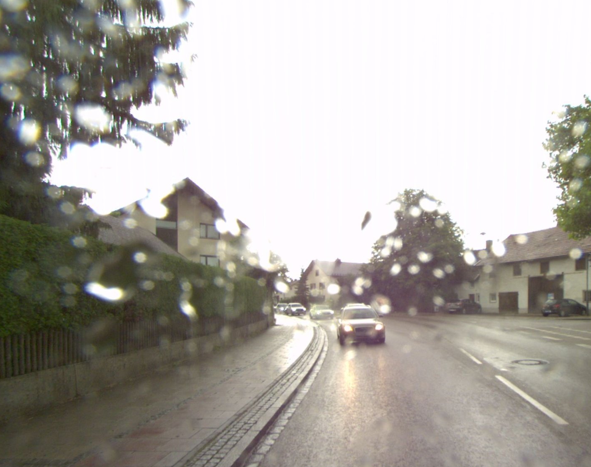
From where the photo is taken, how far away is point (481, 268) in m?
39.1

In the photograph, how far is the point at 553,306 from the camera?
25.7 m

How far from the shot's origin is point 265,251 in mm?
25059

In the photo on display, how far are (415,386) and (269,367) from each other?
3.94 metres

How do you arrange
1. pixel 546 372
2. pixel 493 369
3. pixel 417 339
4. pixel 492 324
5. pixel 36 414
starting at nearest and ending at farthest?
pixel 36 414 < pixel 546 372 < pixel 493 369 < pixel 417 339 < pixel 492 324

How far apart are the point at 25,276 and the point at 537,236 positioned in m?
42.5

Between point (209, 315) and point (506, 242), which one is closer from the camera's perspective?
point (209, 315)

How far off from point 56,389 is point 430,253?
37903 millimetres

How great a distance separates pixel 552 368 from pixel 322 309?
102ft

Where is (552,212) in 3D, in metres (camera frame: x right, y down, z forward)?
(10.81, -1.03, 14.75)

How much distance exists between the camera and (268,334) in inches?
736

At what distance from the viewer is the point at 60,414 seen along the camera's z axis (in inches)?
227

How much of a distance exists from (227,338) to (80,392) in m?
7.12

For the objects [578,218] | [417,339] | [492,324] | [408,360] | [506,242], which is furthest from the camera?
[506,242]

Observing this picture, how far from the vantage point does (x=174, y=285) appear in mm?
9693

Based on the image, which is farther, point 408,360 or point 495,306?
point 495,306

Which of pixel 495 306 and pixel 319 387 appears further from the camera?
pixel 495 306

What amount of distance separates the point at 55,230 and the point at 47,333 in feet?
9.20

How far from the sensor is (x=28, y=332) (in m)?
5.66

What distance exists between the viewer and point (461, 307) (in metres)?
34.9

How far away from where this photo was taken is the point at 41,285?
19.5ft

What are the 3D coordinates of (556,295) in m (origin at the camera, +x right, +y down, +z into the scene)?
(23.39, 5.17, 30.12)

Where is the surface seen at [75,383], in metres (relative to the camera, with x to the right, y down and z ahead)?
(-3.30, 2.34, 6.27)
